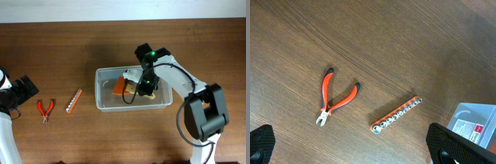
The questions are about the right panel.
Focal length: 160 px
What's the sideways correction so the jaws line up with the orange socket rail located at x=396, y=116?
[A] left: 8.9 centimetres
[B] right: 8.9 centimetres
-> B
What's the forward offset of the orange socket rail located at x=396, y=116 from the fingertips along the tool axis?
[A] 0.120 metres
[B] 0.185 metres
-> B
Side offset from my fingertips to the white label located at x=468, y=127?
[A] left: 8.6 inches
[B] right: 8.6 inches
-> B
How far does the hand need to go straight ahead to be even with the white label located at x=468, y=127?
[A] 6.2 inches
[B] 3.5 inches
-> A
